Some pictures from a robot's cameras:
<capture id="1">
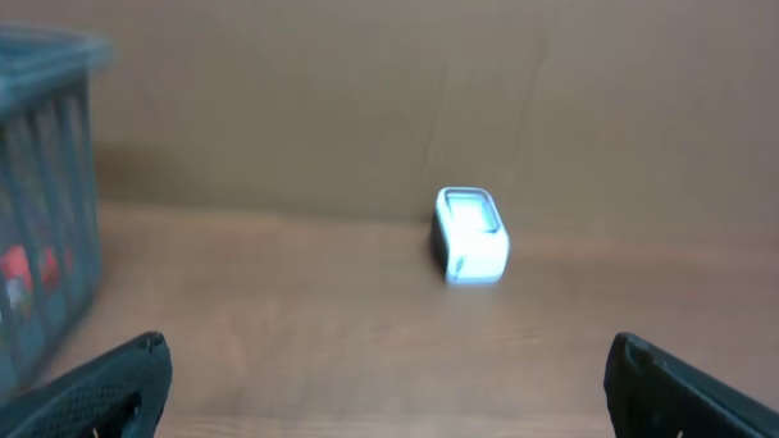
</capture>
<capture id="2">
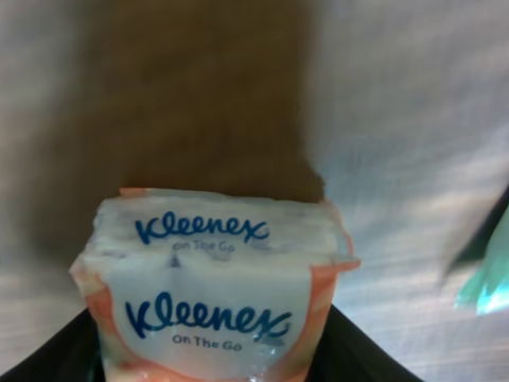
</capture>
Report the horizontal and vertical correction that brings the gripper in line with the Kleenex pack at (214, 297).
0.3 cm right / 2.6 cm up
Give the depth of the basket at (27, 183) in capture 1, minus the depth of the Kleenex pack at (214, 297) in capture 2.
25.2 cm
